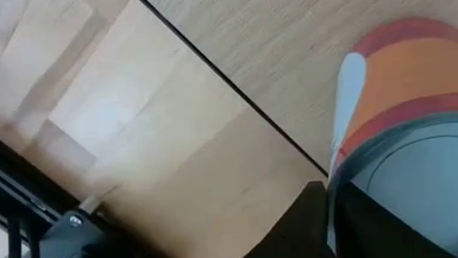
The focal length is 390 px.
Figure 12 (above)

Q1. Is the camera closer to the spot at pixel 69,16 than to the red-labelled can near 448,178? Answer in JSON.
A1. {"result": false}

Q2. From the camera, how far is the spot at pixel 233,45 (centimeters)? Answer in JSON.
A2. {"result_cm": 18.5}

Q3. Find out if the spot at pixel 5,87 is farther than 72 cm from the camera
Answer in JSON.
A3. {"result": false}

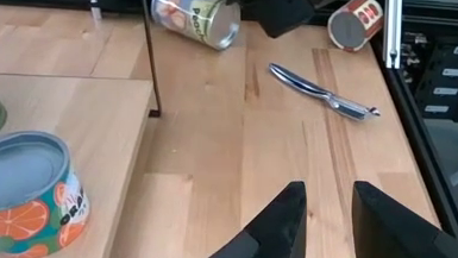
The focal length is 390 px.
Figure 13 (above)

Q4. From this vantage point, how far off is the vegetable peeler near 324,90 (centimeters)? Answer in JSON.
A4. {"result_cm": 47.1}

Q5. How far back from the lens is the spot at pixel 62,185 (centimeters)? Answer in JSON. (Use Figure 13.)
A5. {"result_cm": 25.9}

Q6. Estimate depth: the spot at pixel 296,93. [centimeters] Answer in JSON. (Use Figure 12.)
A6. {"result_cm": 18.7}

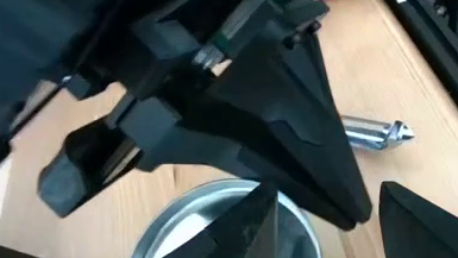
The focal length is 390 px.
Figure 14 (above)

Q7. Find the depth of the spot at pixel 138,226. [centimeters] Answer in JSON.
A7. {"result_cm": 26.7}

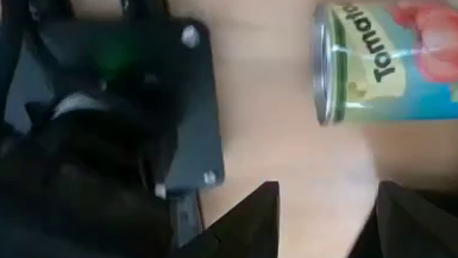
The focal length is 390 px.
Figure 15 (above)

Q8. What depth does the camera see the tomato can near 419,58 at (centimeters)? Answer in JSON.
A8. {"result_cm": 16.9}

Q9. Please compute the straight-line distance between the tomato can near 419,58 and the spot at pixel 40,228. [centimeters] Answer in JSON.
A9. {"result_cm": 16.6}

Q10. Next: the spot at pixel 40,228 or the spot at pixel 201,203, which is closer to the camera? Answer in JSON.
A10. {"result": "spot at pixel 40,228"}

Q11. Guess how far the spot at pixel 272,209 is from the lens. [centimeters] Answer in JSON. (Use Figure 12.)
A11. {"result_cm": 29.0}

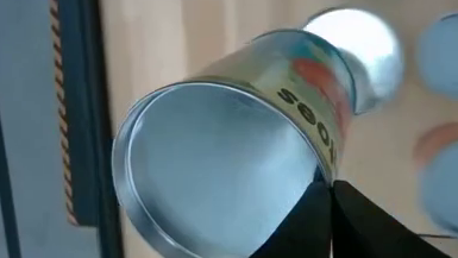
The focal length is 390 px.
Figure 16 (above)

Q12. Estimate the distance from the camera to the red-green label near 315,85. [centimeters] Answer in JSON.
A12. {"result_cm": 12.2}

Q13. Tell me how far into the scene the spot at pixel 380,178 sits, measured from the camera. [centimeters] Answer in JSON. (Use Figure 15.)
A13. {"result_cm": 29.8}

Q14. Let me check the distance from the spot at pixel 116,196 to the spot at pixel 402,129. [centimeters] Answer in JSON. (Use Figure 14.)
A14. {"result_cm": 20.1}

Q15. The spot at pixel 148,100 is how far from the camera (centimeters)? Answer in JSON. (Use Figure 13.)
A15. {"result_cm": 39.6}

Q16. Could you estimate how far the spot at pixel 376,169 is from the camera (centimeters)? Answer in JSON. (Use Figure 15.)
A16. {"result_cm": 29.1}

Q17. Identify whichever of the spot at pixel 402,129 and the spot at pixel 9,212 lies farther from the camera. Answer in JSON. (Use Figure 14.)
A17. {"result": "spot at pixel 9,212"}

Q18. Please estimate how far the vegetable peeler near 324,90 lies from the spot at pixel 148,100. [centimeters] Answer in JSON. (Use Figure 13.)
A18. {"result_cm": 21.1}

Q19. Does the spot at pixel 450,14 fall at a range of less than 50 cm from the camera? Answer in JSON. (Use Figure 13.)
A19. {"result": false}

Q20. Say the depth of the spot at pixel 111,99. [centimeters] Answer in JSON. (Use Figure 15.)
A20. {"result_cm": 22.3}

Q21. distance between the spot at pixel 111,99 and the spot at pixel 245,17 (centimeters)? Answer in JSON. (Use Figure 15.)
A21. {"result_cm": 8.8}

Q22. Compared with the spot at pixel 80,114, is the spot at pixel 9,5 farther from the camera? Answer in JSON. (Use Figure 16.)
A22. {"result": true}

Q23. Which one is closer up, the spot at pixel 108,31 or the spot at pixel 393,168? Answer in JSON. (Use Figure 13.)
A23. {"result": "spot at pixel 393,168"}

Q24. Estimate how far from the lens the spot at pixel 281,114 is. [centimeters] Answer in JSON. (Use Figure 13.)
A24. {"result_cm": 45.2}

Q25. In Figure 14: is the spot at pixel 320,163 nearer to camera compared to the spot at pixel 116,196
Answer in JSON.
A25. {"result": true}

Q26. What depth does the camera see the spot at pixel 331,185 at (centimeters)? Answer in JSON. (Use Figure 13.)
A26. {"result_cm": 37.6}

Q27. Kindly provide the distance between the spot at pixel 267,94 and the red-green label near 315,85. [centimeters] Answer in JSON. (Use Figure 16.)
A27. {"result_cm": 2.7}

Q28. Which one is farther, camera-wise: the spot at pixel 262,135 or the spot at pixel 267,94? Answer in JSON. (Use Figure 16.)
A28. {"result": "spot at pixel 262,135"}

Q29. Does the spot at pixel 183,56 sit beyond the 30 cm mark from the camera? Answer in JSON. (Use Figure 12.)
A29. {"result": false}

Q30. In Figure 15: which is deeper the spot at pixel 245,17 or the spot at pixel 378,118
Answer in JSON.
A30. {"result": "spot at pixel 245,17"}

